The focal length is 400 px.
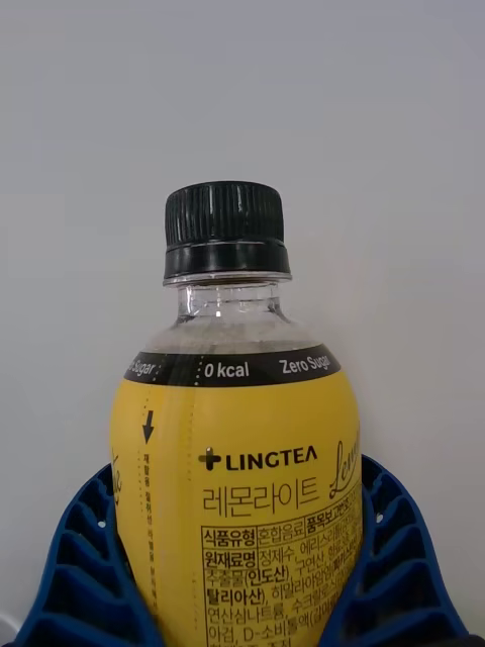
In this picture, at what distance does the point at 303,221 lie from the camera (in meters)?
0.191

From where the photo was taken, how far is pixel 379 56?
0.623 feet

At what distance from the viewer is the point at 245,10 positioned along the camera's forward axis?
0.646 ft

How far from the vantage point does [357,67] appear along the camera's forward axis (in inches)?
7.51

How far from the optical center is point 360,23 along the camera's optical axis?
0.191 m

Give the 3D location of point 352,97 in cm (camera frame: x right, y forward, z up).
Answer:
(5.4, 19.0, 11.0)

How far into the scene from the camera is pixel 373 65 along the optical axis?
190 millimetres

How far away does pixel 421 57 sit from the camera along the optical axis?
0.617ft

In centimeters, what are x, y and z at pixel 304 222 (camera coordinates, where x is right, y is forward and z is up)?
(3.1, 19.1, 4.9)

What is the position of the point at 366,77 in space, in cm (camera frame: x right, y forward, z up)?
(6.1, 19.0, 12.0)

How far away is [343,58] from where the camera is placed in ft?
0.629

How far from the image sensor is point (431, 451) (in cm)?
18.3
